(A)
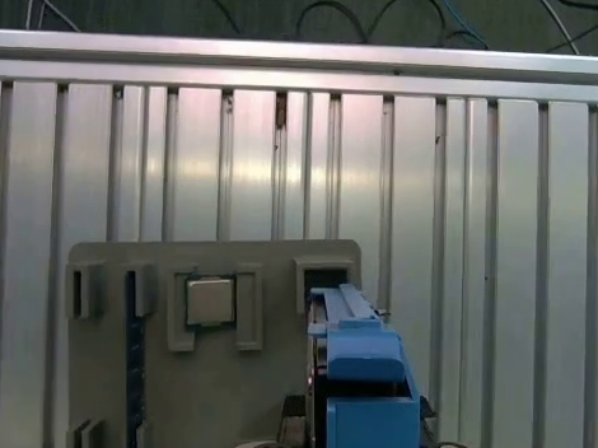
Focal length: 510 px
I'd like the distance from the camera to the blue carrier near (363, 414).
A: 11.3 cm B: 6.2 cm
A: 11.3 cm
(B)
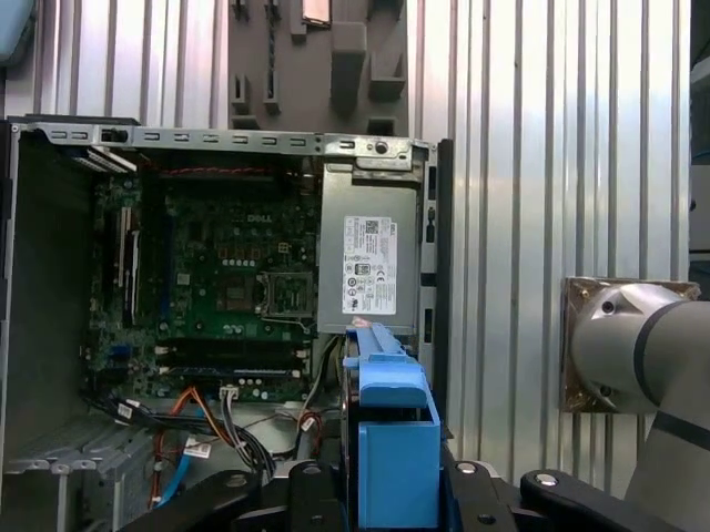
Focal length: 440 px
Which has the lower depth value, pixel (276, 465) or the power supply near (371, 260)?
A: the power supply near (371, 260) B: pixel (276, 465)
A: the power supply near (371, 260)
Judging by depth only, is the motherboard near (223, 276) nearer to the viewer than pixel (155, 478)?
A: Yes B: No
B: No
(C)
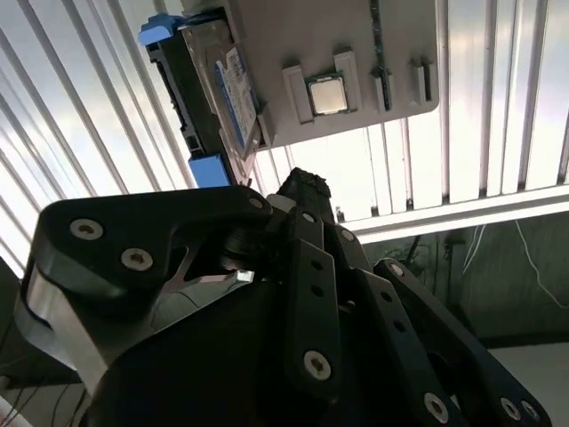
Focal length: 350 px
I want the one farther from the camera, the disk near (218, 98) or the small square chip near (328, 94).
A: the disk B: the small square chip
B: the small square chip
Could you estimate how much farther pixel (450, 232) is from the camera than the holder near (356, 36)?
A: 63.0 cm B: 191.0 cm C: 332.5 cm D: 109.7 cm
D: 109.7 cm
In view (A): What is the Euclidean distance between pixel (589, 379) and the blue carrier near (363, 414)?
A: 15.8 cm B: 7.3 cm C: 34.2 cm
C: 34.2 cm
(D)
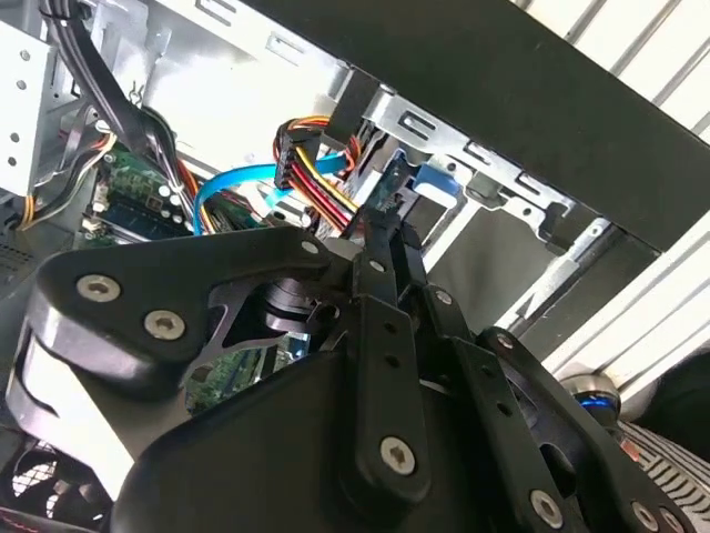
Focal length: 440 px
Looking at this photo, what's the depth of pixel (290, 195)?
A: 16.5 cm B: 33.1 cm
B: 33.1 cm
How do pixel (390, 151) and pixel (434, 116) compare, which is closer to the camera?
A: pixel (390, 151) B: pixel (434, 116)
B: pixel (434, 116)
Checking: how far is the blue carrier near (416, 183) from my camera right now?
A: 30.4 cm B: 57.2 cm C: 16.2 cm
C: 16.2 cm
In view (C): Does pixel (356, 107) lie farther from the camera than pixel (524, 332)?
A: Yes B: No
B: No
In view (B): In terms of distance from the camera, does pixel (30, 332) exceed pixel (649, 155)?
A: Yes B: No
B: No
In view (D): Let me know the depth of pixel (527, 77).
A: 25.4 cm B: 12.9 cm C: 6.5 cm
B: 12.9 cm
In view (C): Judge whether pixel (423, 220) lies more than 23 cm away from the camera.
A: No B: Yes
B: Yes
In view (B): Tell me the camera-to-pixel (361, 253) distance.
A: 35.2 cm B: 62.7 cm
A: 35.2 cm
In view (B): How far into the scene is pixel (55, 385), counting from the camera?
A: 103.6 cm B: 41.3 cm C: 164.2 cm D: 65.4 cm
B: 41.3 cm
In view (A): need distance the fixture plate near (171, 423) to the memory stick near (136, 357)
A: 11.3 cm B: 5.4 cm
B: 5.4 cm
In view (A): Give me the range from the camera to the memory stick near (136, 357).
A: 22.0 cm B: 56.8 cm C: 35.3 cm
C: 35.3 cm
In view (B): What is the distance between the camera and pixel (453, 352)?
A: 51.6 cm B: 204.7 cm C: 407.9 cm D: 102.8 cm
A: 51.6 cm
